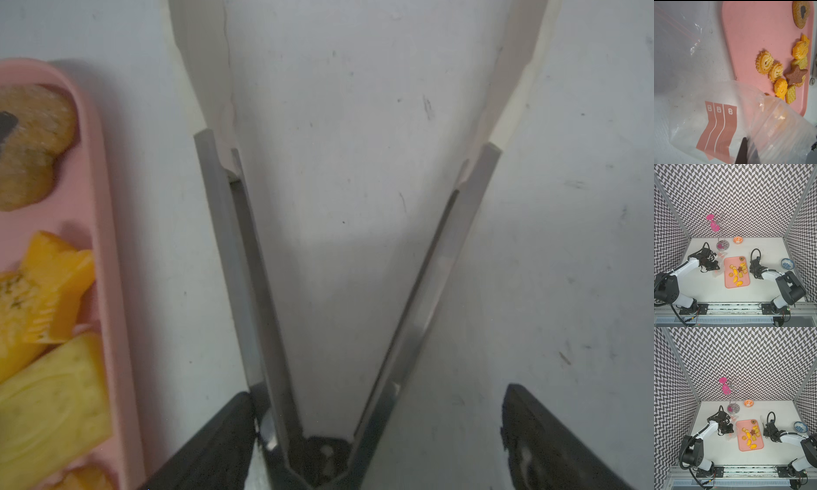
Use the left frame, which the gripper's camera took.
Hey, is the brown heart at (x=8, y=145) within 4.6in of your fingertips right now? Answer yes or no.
No
